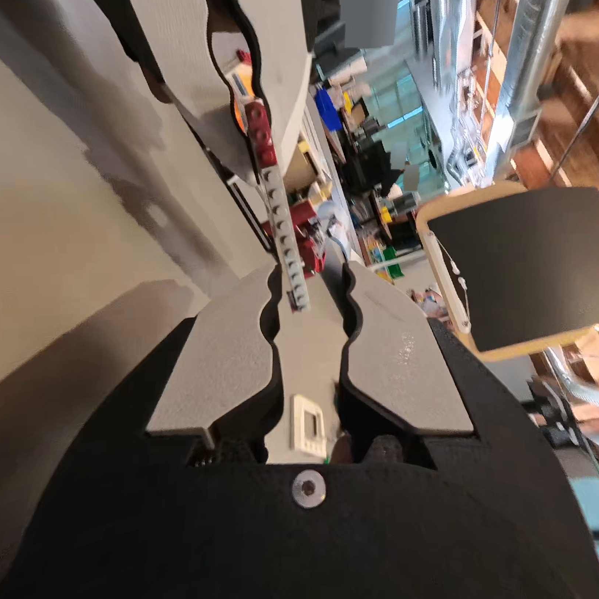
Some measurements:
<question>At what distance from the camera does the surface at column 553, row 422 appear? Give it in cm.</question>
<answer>about 133.2 centimetres</answer>
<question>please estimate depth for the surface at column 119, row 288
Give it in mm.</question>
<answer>about 139 millimetres</answer>
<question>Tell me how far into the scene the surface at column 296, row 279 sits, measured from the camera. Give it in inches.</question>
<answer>about 6.3 inches</answer>
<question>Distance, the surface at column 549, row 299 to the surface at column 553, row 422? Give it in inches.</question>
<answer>about 47.7 inches</answer>
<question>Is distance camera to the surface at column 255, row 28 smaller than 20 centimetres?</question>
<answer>yes</answer>
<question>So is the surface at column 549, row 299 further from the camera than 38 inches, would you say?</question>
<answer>no</answer>
